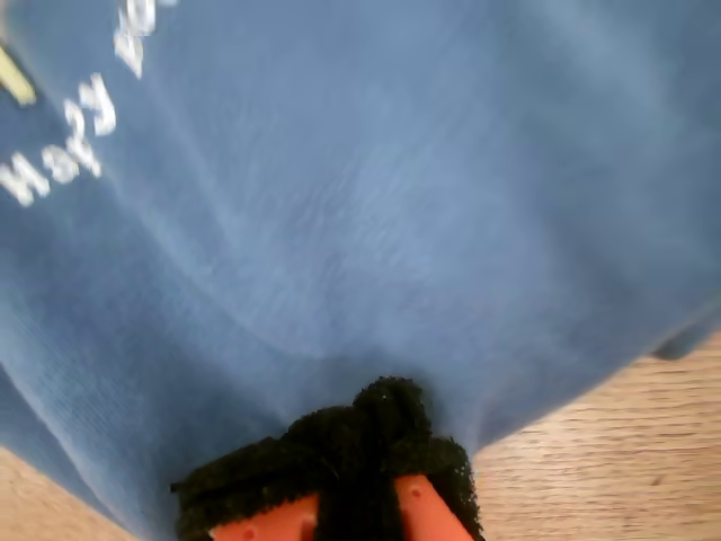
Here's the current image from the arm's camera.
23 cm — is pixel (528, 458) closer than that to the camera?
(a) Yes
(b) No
(a)
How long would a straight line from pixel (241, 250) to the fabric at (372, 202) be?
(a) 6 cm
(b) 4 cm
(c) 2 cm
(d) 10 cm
(b)
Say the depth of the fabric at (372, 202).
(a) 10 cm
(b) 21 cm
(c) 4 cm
(a)
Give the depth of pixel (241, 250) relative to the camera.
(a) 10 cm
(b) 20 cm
(a)
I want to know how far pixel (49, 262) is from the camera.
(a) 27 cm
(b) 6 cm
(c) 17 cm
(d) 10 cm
(d)
